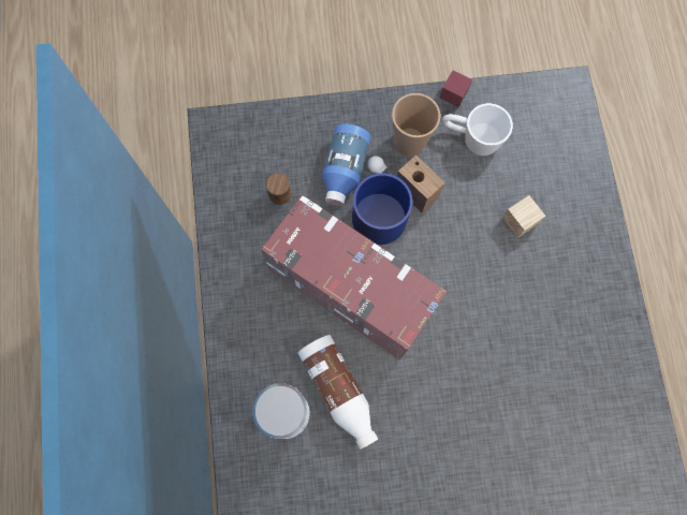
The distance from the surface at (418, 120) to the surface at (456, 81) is 9.6 centimetres.
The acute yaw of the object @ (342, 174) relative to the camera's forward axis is 11 degrees.
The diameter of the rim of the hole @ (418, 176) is 1.9 centimetres.
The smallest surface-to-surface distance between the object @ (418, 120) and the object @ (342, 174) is 3.7 centimetres.
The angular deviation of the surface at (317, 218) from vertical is 90 degrees.
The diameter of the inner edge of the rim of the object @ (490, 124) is 6.7 centimetres.
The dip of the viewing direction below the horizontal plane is 75 degrees.
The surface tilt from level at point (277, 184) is 0 degrees.
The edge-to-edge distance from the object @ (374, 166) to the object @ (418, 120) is 3.3 centimetres.
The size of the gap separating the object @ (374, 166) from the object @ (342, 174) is 0.7 centimetres.
